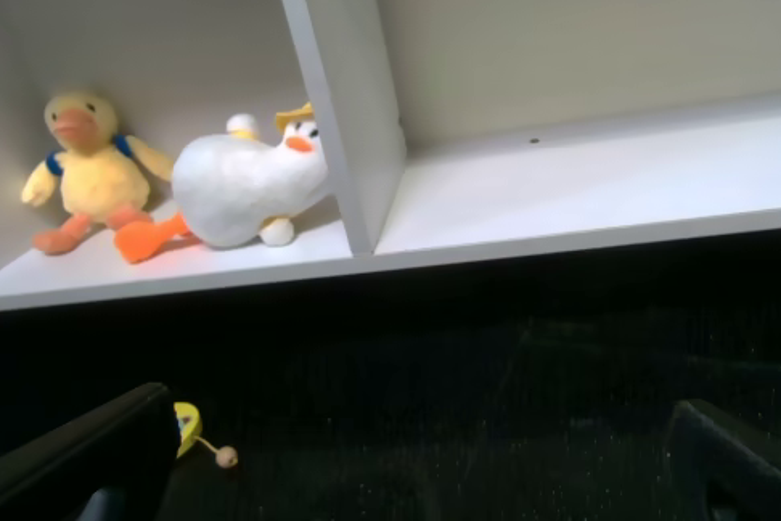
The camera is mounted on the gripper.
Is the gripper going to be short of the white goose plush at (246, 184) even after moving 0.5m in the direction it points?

No.

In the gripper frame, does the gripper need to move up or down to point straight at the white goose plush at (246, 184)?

Down.

